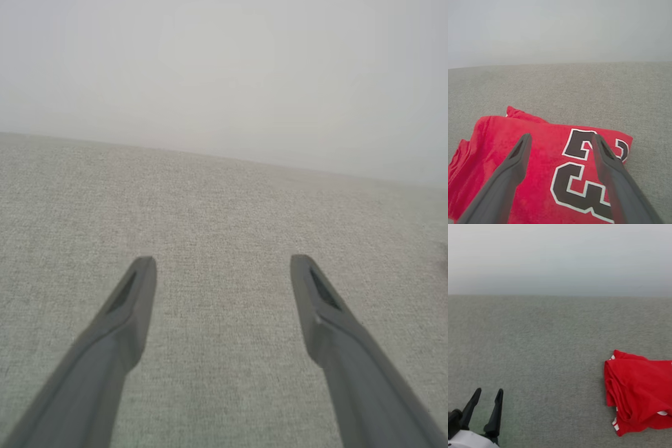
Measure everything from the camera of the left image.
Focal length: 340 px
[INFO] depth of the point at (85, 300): 198 mm
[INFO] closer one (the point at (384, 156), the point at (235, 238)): The point at (235, 238)
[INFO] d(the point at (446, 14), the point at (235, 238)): 557 mm
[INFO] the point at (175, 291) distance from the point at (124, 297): 130 mm
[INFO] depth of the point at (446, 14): 525 mm
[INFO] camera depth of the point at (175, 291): 214 mm
